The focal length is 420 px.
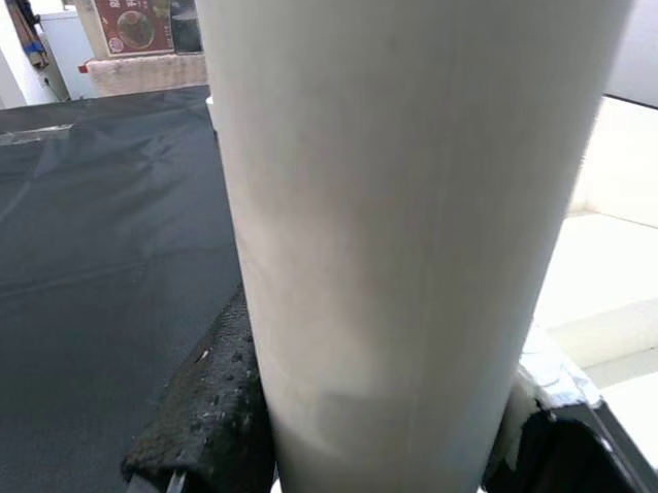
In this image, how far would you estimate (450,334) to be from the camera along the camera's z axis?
56mm

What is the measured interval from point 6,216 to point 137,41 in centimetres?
105.2

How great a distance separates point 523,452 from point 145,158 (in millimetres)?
533

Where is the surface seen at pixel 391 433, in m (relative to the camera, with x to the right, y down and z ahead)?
(0.008, 0.025, 0.056)

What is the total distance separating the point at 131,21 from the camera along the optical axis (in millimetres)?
1225

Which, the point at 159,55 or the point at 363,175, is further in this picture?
the point at 159,55

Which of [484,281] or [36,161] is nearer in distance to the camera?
[484,281]

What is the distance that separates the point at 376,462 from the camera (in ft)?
0.191

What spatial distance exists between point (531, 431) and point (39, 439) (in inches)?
8.95

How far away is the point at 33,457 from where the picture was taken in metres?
0.194

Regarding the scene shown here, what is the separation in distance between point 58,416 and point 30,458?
0.073 feet

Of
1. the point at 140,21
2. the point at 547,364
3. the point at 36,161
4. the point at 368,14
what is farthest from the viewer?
the point at 140,21

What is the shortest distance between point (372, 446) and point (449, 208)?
0.033 metres

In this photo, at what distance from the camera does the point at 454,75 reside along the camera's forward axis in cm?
4.1

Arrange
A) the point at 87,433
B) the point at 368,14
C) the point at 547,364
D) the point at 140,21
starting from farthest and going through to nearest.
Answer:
the point at 140,21
the point at 87,433
the point at 547,364
the point at 368,14

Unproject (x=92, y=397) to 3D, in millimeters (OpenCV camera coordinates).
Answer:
(-123, 79, 221)

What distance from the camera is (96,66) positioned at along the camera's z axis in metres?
1.222

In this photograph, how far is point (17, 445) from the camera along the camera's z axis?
0.199 metres

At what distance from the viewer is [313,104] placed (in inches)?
1.76

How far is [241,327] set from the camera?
0.223ft

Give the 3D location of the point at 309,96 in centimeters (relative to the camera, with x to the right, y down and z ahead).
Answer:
(-0.2, -1.6, 4.4)

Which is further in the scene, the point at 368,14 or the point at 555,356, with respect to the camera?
the point at 555,356

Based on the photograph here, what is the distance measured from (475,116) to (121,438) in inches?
8.63
